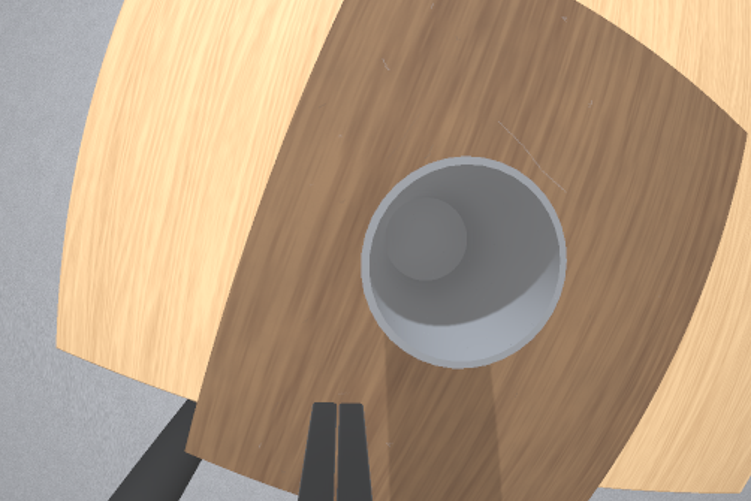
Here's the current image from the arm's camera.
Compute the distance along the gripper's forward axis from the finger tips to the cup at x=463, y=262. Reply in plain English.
The cup at x=463, y=262 lies ahead of the gripper tips, along the gripper axis, by 0.098 m.
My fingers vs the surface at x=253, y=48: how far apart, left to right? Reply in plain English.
The left-right offset of the surface at x=253, y=48 with respect to the end effector is 0.054 m to the left.
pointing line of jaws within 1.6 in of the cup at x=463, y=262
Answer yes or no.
No
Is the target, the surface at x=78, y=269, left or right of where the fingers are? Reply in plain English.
To reach the surface at x=78, y=269, the hand has to go left.
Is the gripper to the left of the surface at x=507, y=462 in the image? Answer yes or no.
Yes
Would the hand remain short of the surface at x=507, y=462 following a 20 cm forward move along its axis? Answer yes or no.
No
